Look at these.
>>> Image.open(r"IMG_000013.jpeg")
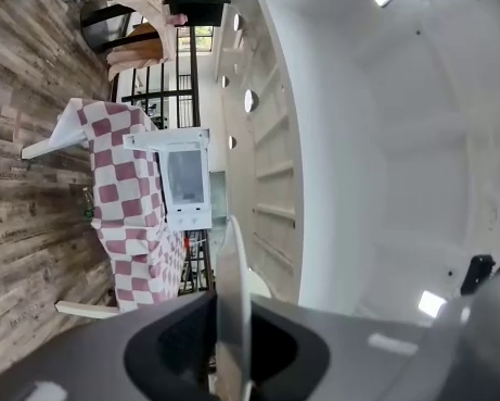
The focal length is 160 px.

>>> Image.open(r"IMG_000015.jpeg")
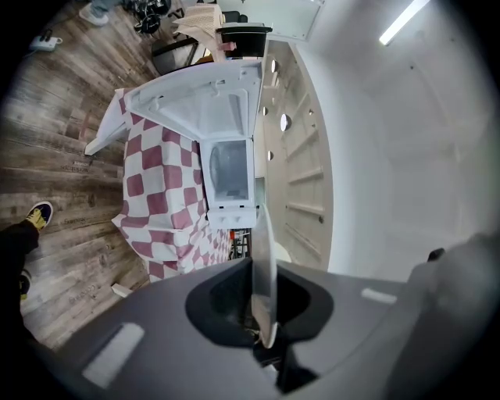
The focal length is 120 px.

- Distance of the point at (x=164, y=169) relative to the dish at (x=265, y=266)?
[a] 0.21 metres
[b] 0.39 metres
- b
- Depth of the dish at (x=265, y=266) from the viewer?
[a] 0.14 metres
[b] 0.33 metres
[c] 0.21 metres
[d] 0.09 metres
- d
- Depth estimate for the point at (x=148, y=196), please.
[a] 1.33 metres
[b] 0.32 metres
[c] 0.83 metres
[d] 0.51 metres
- b
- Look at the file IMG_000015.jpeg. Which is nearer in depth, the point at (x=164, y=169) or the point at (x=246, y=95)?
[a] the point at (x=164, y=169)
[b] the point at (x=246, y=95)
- b
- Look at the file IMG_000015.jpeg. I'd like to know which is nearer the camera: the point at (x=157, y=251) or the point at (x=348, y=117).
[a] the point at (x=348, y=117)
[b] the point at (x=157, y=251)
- b
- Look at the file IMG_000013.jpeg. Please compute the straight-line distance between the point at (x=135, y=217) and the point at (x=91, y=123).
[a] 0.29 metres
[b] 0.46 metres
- b
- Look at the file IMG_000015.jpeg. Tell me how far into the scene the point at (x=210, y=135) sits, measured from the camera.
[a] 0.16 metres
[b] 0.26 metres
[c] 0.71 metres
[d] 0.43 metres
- d
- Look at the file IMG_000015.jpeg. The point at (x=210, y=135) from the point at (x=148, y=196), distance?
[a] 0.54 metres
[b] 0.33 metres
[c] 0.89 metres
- b
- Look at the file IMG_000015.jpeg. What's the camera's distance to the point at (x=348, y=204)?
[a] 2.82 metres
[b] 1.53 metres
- b
